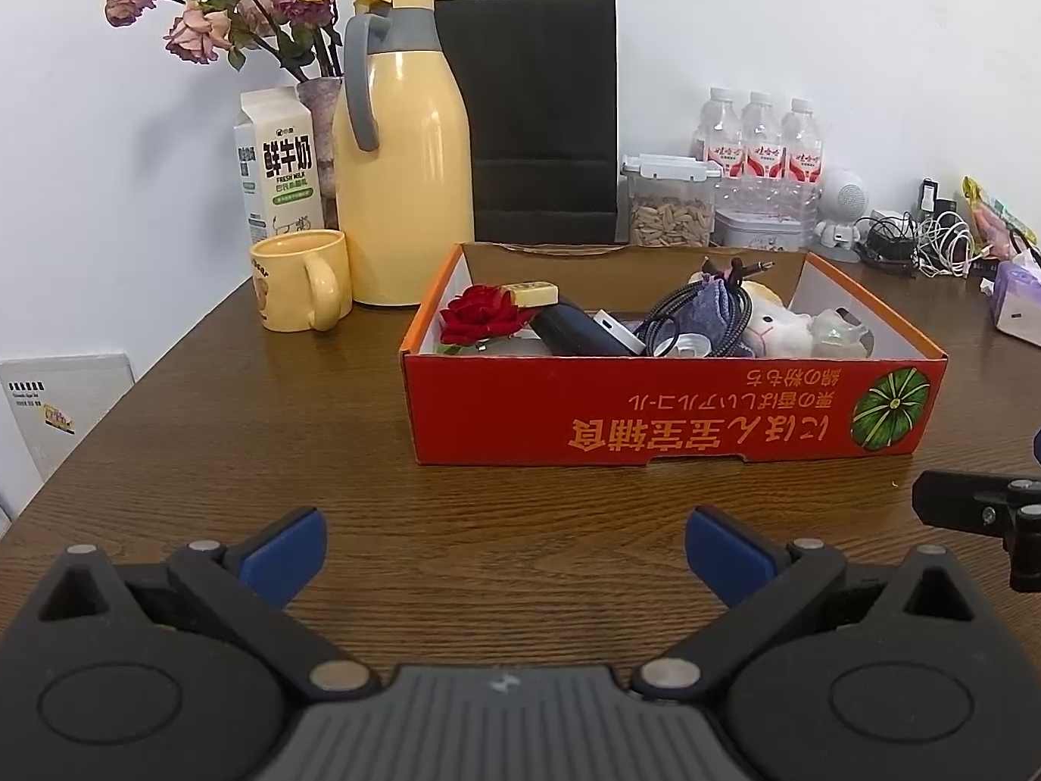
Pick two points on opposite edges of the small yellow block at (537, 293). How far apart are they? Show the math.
Physical size ≈ 3.2 cm
Endpoints: (510, 296), (559, 292)
Size in pixels = √((559 − 510)² + (296 − 292)²) = 49 px
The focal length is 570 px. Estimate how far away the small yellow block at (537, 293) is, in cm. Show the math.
Depth = focal length × physical size ÷ size in pixels = 570 × 3.2 ÷ 49 = 37.2 cm
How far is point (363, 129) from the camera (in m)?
0.449
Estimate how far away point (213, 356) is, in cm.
46.7
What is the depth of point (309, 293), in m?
0.484
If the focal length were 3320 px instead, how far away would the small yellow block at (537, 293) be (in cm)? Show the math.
Depth = focal length × physical size ÷ size in pixels = 3320 × 3.2 ÷ 49 = 216.8 cm
